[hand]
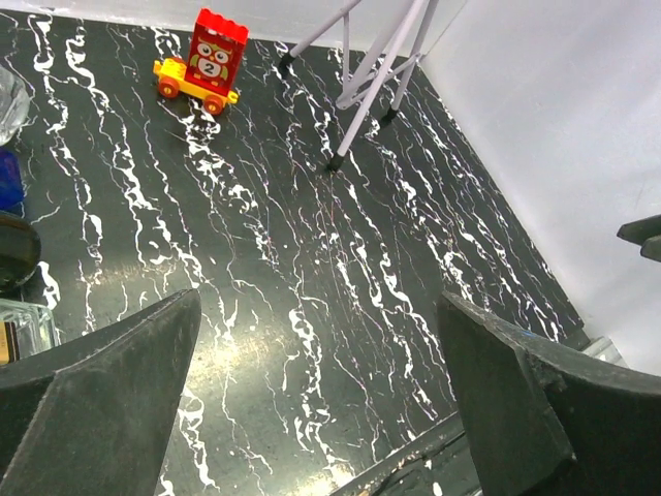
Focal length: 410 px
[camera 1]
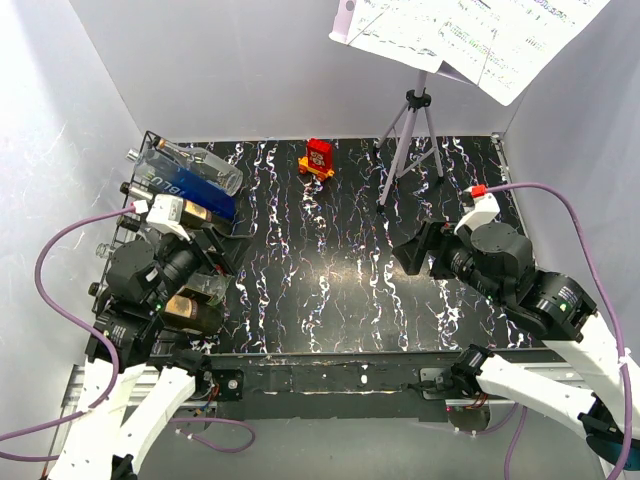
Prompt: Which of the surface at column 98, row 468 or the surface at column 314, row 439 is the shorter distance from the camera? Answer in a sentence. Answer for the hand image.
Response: Pretty sure it's the surface at column 98, row 468.

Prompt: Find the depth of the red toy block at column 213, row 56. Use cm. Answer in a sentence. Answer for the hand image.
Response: It's 54.0 centimeters away.

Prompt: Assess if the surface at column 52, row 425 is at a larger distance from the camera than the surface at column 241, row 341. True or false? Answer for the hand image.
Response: false

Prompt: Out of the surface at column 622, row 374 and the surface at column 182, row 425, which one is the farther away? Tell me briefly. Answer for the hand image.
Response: The surface at column 182, row 425, by depth.

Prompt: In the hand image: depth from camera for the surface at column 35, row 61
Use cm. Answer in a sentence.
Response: That's 51.1 centimeters.

